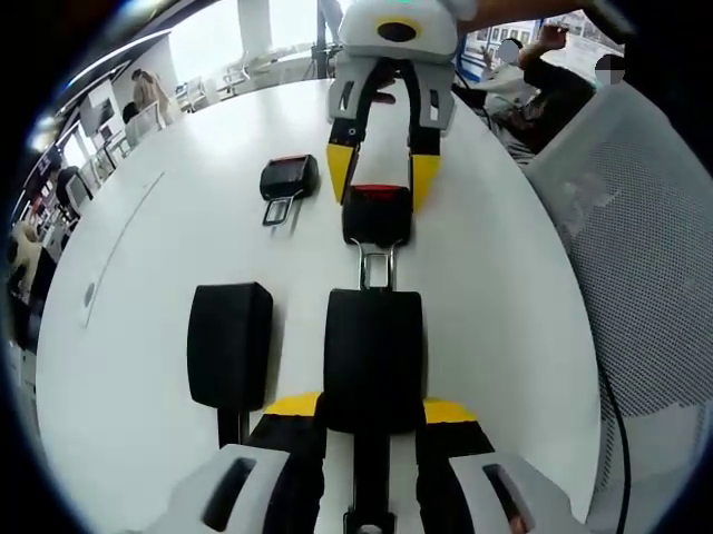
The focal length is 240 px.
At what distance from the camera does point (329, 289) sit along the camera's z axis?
15.8 centimetres

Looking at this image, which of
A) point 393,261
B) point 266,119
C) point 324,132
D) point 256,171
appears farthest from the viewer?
point 266,119

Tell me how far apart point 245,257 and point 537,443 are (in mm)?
264

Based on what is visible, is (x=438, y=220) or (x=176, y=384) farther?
(x=438, y=220)

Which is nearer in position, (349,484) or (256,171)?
(349,484)

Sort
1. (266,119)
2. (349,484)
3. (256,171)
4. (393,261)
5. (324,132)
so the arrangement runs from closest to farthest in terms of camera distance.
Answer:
(349,484) < (393,261) < (256,171) < (324,132) < (266,119)

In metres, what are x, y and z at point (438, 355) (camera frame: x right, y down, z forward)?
(0.044, 0.045, 0.139)

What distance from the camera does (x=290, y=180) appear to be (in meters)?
0.182

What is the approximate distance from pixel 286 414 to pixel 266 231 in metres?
0.147

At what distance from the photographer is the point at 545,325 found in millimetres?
148

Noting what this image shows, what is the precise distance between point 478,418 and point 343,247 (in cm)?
15.2

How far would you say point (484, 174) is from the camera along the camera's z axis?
0.231 metres

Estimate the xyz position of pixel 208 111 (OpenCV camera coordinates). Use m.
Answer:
(-0.419, -0.456, 0.388)

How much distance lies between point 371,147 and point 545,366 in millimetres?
281

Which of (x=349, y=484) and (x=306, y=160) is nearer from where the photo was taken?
(x=349, y=484)

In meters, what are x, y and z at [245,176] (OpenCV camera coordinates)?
(-0.137, -0.121, 0.220)

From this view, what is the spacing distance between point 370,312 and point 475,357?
0.260 ft

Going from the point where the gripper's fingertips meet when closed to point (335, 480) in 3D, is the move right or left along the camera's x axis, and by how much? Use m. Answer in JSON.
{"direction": "left", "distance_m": 0.022}

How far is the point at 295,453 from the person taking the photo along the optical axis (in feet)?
0.198

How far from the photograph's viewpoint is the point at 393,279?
0.163 m

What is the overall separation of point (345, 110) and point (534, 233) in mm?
208

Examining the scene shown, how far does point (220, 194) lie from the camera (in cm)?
20.7

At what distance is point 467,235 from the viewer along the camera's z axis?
0.184 metres

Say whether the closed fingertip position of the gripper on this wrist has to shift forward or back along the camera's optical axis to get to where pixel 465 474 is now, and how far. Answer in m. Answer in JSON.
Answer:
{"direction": "back", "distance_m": 0.068}

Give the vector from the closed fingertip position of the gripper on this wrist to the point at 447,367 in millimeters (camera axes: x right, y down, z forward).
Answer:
(46, -6, 20)

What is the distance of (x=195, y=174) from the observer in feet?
0.763

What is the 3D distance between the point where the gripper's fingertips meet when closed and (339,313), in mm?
47
